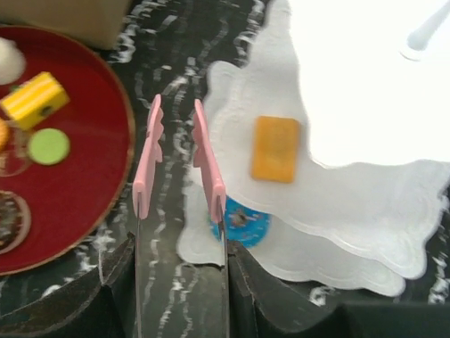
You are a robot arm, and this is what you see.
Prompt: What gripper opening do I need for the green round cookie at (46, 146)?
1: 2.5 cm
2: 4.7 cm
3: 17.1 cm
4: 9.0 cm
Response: 2

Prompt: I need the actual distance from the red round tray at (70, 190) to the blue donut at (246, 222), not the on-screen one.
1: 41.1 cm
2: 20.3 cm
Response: 2

